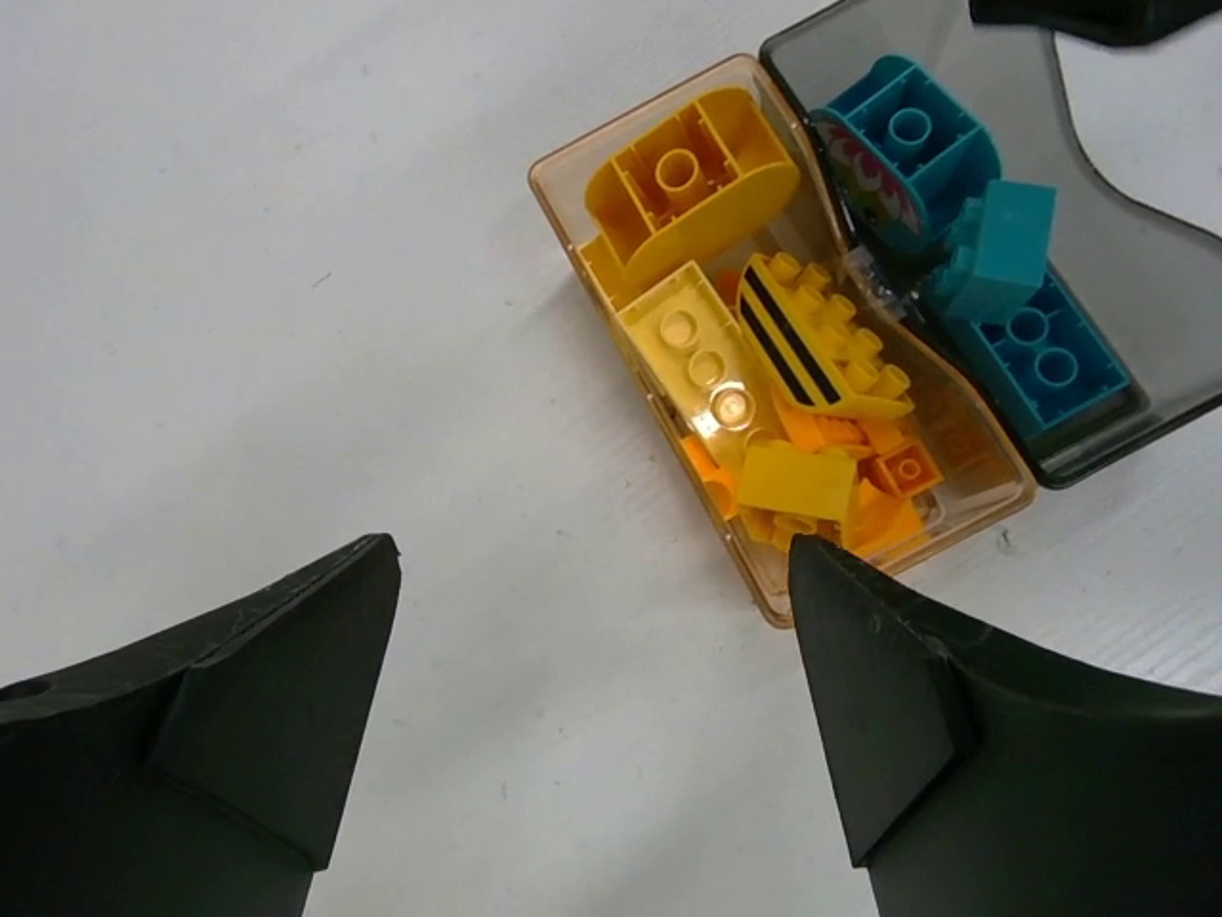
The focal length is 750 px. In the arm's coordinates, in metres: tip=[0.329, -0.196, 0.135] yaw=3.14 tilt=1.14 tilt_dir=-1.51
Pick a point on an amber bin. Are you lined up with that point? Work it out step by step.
Amber bin: at (631, 365)
Spot straight below the gripper: (650, 595)
Error right in the picture ~ -0.002 m
Error up in the picture ~ 0.075 m
Picture right, in the arm's axes = (cos(yaw), sin(yaw)) = (cos(3.14), sin(3.14)) = (-1.000, 0.002)
Picture up, in the arm's axes = (-sin(yaw), cos(yaw)) = (-0.002, -1.000)
Move = error right * picture right + error up * picture up = -0.002 * (-1.000, 0.002) + 0.075 * (-0.002, -1.000) = (0.002, -0.075) m
Goal = tip + move = (0.329, -0.196) + (0.002, -0.075) = (0.331, -0.271) m
Length of the move = sqrt(0.002**2 + (-0.075)**2) = 0.075 m
Lined up (within 0.02 m)? 0.075 >= 0.02, so no
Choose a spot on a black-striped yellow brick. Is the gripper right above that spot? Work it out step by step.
Black-striped yellow brick: at (812, 335)
Spot straight below the gripper: (650, 595)
Error right in the picture ~ 0.056 m
Error up in the picture ~ 0.071 m
Picture right, in the arm's axes = (cos(yaw), sin(yaw)) = (cos(3.14), sin(3.14)) = (-1.000, 0.002)
Picture up, in the arm's axes = (-sin(yaw), cos(yaw)) = (-0.002, -1.000)
Move = error right * picture right + error up * picture up = 0.056 * (-1.000, 0.002) + 0.071 * (-0.002, -1.000) = (-0.056, -0.071) m
Goal = tip + move = (0.329, -0.196) + (-0.056, -0.071) = (0.273, -0.267) m
Length of the move = sqrt((-0.056)**2 + (-0.071)**2) = 0.090 m
Lined up (within 0.02 m)? 0.090 >= 0.02, so no
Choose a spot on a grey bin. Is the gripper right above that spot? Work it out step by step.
Grey bin: at (1127, 268)
Spot straight below the gripper: (650, 595)
Error right in the picture ~ 0.175 m
Error up in the picture ~ 0.112 m
Picture right, in the arm's axes = (cos(yaw), sin(yaw)) = (cos(3.14), sin(3.14)) = (-1.000, 0.002)
Picture up, in the arm's axes = (-sin(yaw), cos(yaw)) = (-0.002, -1.000)
Move = error right * picture right + error up * picture up = 0.175 * (-1.000, 0.002) + 0.112 * (-0.002, -1.000) = (-0.175, -0.112) m
Goal = tip + move = (0.329, -0.196) + (-0.175, -0.112) = (0.154, -0.308) m
Length of the move = sqrt((-0.175)**2 + (-0.112)**2) = 0.208 m
Lined up (within 0.02 m)? 0.208 >= 0.02, so no
